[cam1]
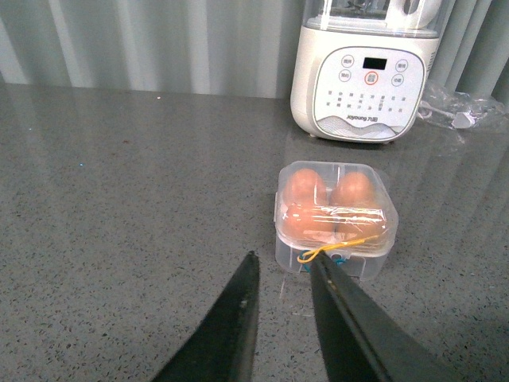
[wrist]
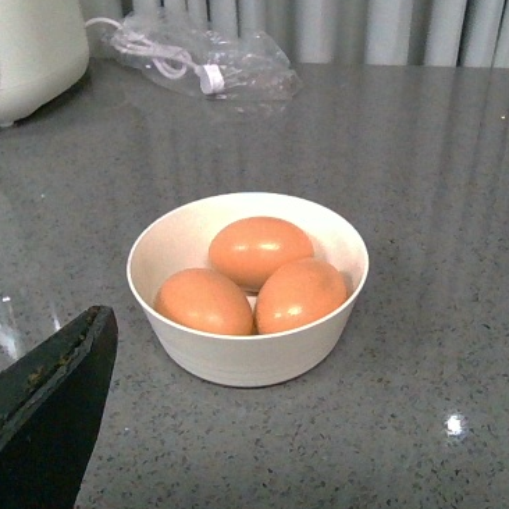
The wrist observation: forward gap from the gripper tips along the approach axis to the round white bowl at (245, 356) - 9.7 centimeters.
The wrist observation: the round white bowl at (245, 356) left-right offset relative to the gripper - 2.6 centimeters left.
